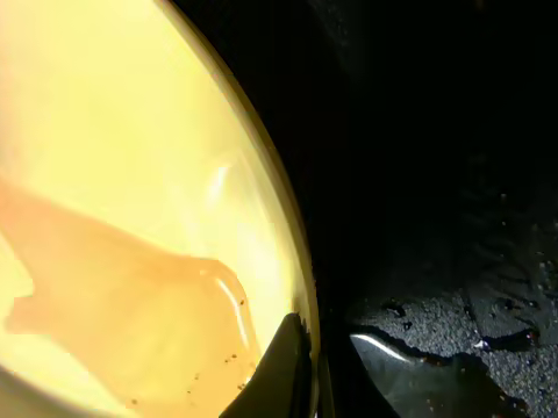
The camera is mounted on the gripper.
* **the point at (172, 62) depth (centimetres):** 8.0
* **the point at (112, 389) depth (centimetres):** 14.0
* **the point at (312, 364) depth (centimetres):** 6.9
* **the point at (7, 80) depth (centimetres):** 9.9
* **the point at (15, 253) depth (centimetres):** 12.4
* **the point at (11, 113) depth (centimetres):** 10.2
